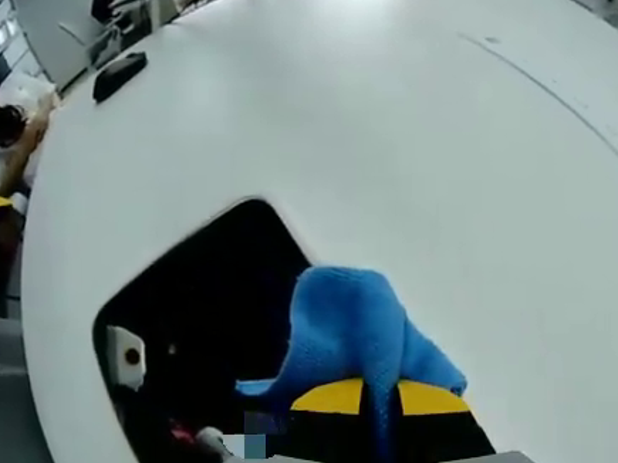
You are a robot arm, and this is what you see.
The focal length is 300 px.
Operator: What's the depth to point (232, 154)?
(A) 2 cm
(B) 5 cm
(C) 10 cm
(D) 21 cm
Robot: (D) 21 cm
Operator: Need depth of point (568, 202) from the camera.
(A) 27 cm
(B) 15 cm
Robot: (B) 15 cm
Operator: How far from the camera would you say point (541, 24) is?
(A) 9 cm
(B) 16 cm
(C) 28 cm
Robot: (C) 28 cm
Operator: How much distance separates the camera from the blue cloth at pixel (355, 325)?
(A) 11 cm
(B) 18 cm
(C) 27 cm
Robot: (A) 11 cm
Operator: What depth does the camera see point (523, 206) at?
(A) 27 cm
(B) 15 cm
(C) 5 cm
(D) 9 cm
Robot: (B) 15 cm
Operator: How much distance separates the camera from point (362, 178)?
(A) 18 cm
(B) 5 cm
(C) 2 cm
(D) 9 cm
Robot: (A) 18 cm
